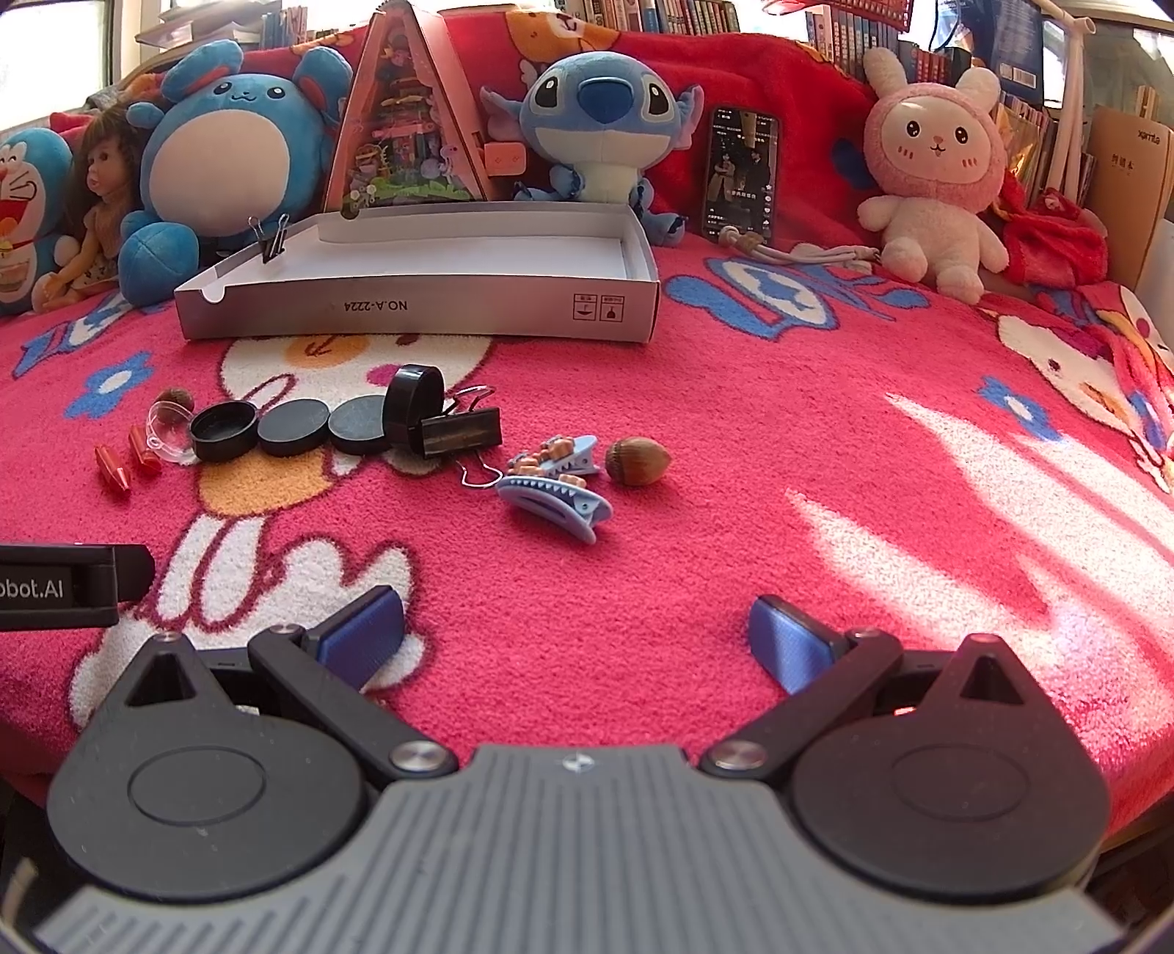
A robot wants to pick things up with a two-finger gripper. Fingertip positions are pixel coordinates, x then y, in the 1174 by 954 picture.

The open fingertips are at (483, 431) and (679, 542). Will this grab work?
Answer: No

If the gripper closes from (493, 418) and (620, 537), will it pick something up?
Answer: No

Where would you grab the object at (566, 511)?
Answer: [[508, 567], [615, 418]]

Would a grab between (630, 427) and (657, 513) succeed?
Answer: Yes

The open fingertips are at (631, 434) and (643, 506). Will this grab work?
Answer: Yes

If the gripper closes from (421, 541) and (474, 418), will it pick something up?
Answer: No

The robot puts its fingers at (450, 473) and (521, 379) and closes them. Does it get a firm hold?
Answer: No

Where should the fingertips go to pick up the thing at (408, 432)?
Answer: [[409, 489], [460, 388]]

